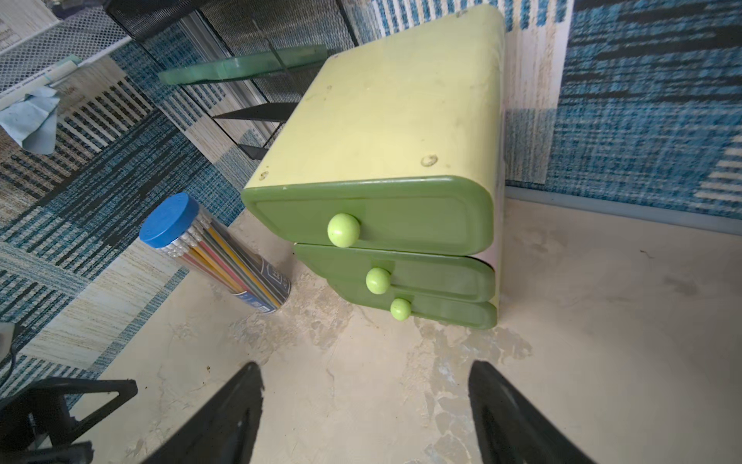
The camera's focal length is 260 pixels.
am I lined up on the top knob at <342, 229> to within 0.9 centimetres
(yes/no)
no
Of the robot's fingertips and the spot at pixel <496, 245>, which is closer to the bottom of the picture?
the robot's fingertips
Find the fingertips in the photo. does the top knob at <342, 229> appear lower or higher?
higher
